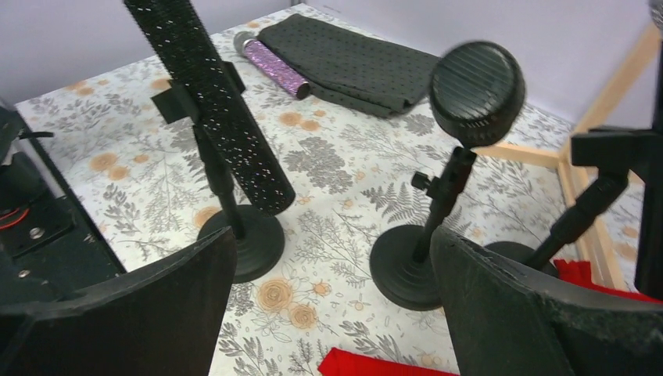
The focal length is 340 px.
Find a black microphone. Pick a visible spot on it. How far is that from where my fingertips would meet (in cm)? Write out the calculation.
Where the fingertips would meet: pixel (332, 233), depth: about 14.9 cm
Black microphone: pixel (166, 19), depth: about 21.6 cm
Forward = object depth - fingertip depth = 21.6 - 14.9 = 6.7 cm
Right of the fingertips: about -10.8 cm
Down from the fingertips: about -13.0 cm
Total distance = sqrt(forward^2 + right^2 + down^2) = sqrt(6.7^2 + (-10.8)^2 + (-13.0)^2) = 18.2 cm
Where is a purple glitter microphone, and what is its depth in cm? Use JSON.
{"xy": [249, 47], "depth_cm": 69.1}
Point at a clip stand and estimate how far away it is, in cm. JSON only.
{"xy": [401, 268], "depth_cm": 40.0}
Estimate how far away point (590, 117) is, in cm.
46.9
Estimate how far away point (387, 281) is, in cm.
39.4
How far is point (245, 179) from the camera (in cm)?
28.2
